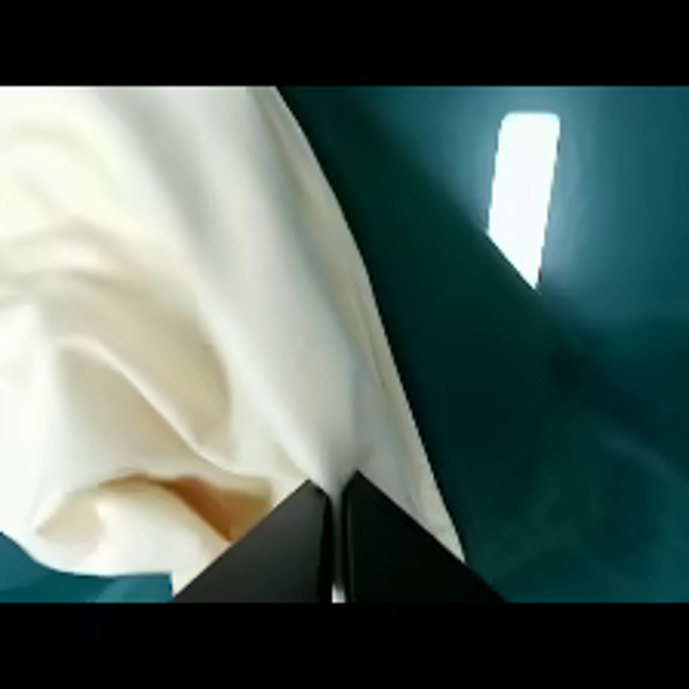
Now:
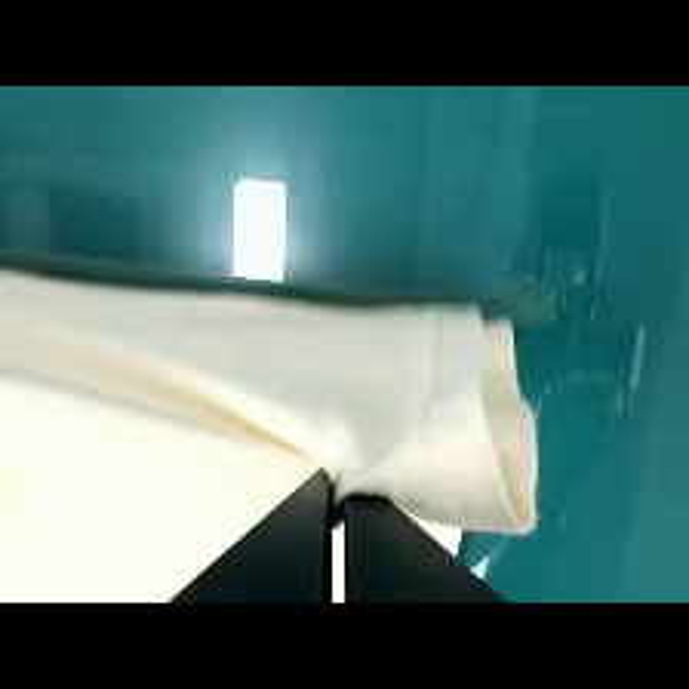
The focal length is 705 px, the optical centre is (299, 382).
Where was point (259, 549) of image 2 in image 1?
on the gripper
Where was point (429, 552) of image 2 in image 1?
on the gripper
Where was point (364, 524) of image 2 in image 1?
on the gripper
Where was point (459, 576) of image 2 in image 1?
on the gripper
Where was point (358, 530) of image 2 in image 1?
on the gripper
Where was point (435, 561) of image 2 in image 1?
on the gripper
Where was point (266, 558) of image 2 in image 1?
on the gripper
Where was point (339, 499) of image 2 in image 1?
on the gripper
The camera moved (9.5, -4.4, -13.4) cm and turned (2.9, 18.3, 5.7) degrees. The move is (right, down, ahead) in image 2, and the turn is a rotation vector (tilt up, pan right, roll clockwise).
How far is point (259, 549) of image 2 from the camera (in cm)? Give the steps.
Match in image 1: it moves with the camera, so can't triangulate
Estimated depth ≈ 12.1 cm
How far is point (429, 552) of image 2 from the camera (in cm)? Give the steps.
Match in image 1: it moves with the camera, so can't triangulate
Estimated depth ≈ 11.9 cm
